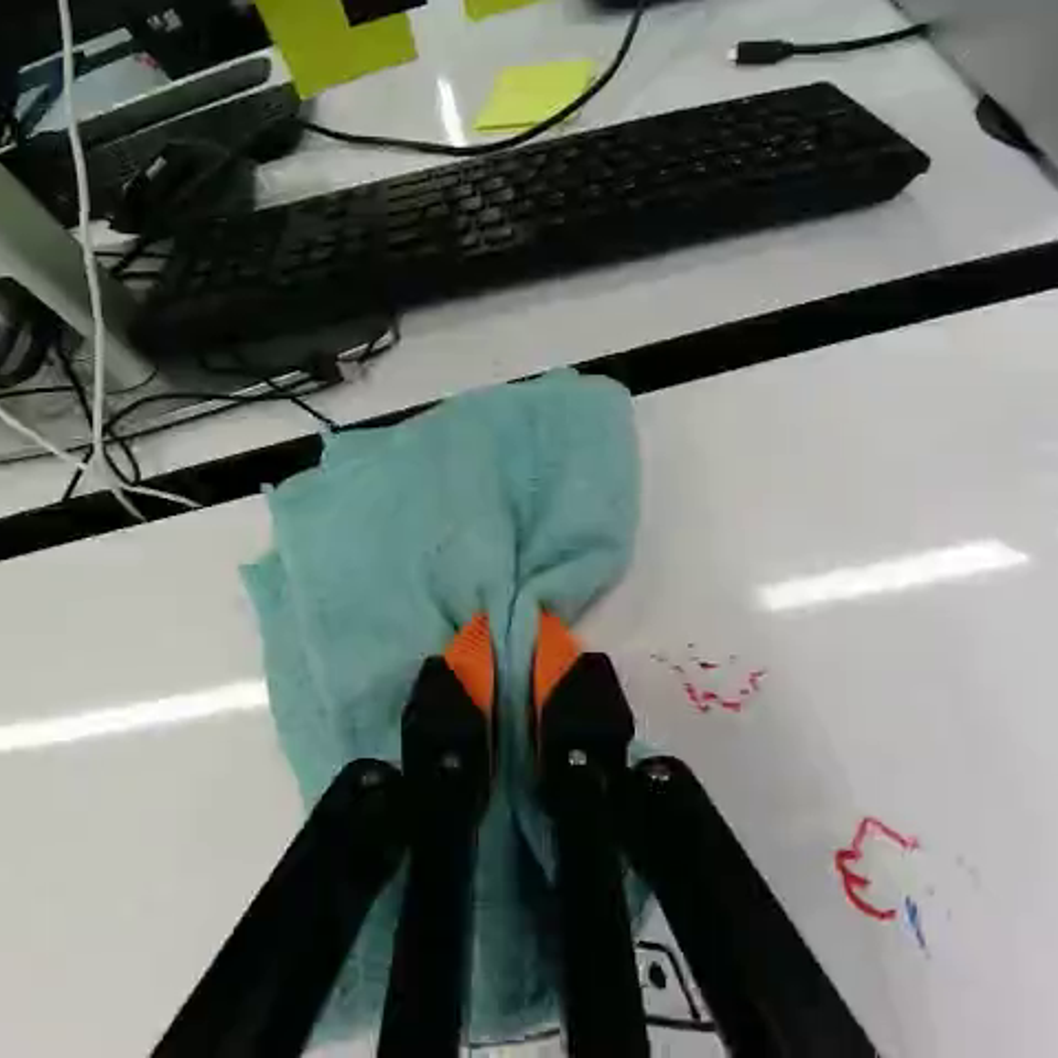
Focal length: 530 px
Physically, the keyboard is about 437 millimetres in length.
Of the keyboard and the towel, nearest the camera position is the towel.
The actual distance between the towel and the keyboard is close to 198 millimetres.
